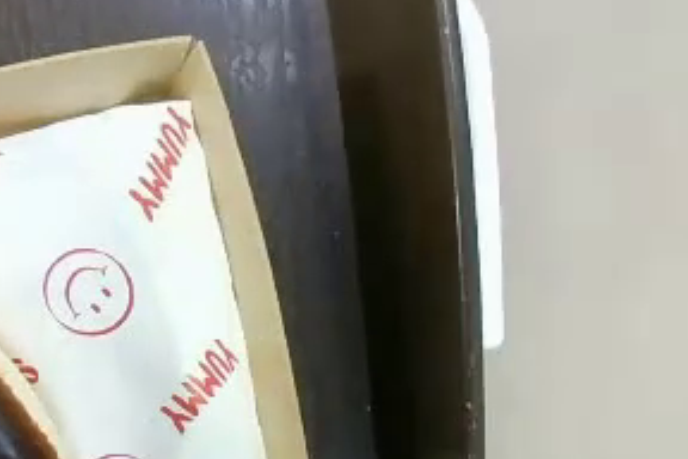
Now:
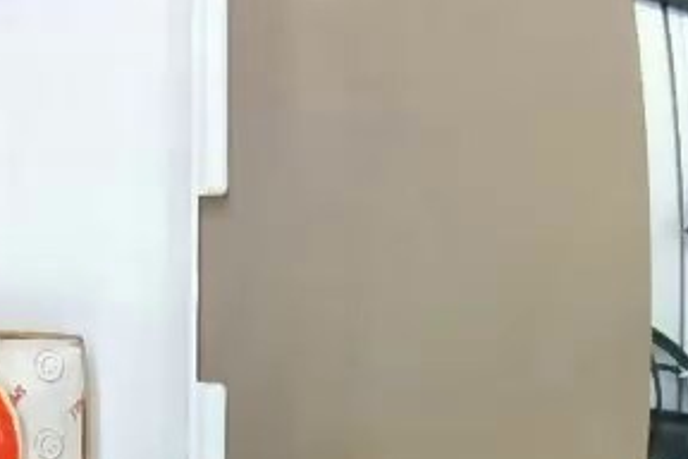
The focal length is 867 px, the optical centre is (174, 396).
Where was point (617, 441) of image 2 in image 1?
out of view
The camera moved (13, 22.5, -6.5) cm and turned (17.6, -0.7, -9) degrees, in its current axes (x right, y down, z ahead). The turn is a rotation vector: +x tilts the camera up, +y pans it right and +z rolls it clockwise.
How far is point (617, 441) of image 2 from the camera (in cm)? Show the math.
Match in image 1: out of view, so can't triangulate
Depth by eye ≈ 46.7 cm
